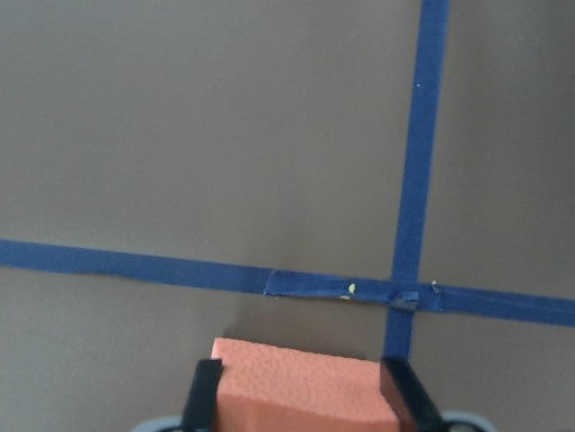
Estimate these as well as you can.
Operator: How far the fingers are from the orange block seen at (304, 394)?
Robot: 1 cm
